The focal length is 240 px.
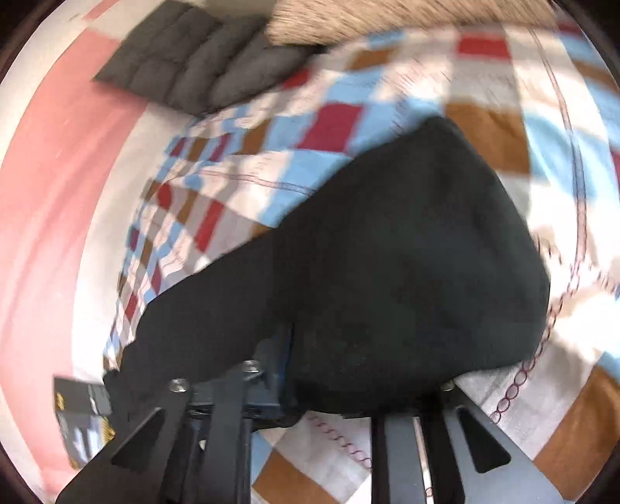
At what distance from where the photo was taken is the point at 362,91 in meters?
0.212

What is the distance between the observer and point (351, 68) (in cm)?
24.0

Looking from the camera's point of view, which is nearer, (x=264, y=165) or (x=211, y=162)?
(x=264, y=165)

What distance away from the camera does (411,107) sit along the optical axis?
0.167 m

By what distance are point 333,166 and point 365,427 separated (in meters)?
0.206

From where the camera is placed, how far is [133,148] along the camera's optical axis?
0.524 m

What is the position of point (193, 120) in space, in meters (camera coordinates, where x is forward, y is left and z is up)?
(0.608, 0.371, 0.450)

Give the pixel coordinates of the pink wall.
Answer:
[47,186]

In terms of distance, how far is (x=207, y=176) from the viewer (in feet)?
1.252

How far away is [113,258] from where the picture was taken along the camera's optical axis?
575 millimetres

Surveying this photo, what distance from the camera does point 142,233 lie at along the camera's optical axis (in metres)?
0.548

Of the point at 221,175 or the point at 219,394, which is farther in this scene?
the point at 221,175

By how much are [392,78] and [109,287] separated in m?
0.888

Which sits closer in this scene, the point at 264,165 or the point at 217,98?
the point at 264,165

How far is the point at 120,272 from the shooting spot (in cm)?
60.1

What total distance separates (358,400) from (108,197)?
2.631ft

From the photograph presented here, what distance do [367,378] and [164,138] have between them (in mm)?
822

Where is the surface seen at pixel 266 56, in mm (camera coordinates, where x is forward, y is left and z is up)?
(335, 81, 398)
